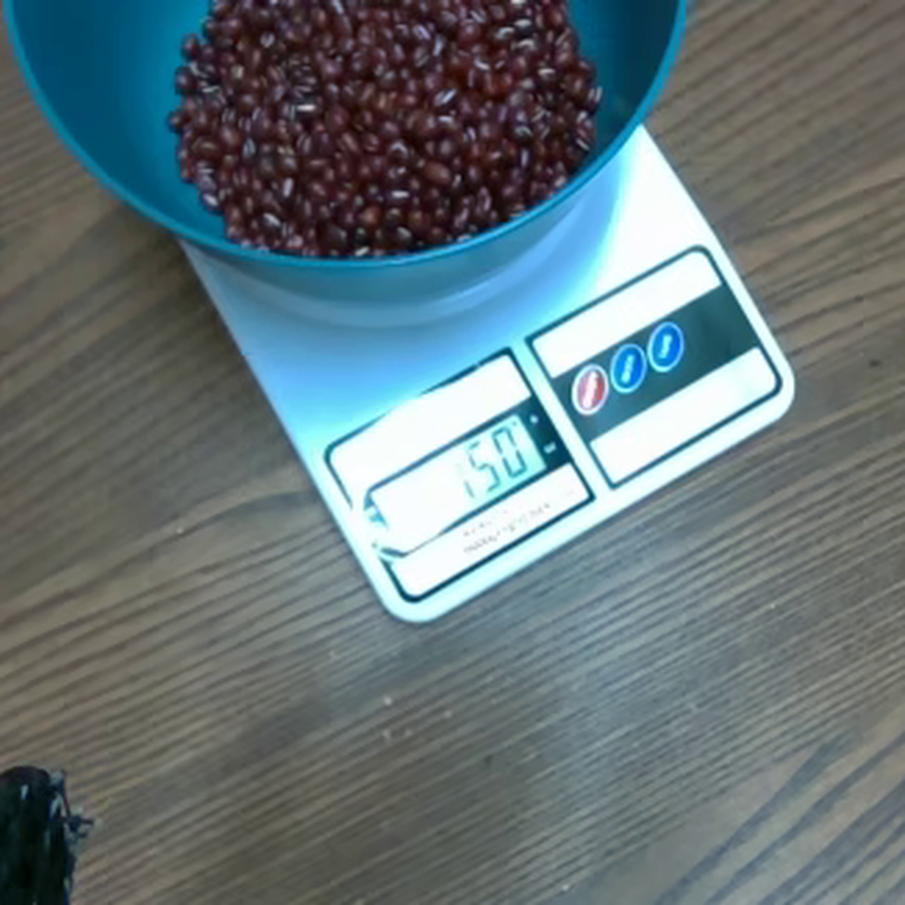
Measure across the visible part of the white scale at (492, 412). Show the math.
Real size ≈ 15.2 cm
Edge pixels: (295, 443), (703, 216)
Size in pixels = √((703 - 295)² + (443 - 216)²) = 467 px
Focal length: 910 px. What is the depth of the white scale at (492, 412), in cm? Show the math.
Distance = focal length × real size / size in pixels = 910 × 15.2 / 467 = 29.6 cm
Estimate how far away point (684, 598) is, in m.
0.299
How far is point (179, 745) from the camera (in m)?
0.285
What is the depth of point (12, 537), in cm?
29.5
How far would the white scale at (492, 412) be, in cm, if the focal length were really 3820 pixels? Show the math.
Distance = focal length × real size / size in pixels = 3820 × 15.2 / 467 = 124.3 cm
